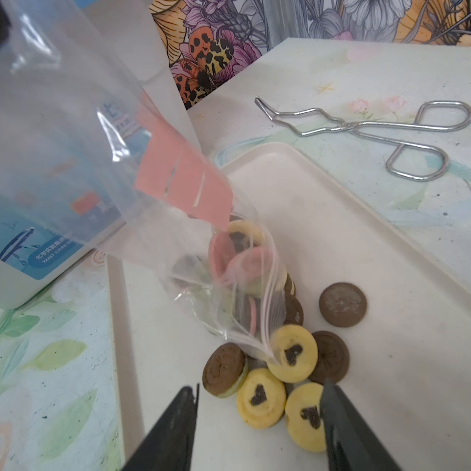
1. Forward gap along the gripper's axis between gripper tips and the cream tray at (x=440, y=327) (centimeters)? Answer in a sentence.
To be level with the cream tray at (x=440, y=327), the gripper must still advance 5.7 centimeters.
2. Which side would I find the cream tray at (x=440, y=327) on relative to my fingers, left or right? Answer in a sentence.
To grasp the cream tray at (x=440, y=327), the jaws have to slide right.
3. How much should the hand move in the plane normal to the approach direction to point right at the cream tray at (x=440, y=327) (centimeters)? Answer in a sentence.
The in-plane displacement from the gripper axis to the cream tray at (x=440, y=327) amounts to 10.5 centimeters to the right and 2.0 centimeters down.
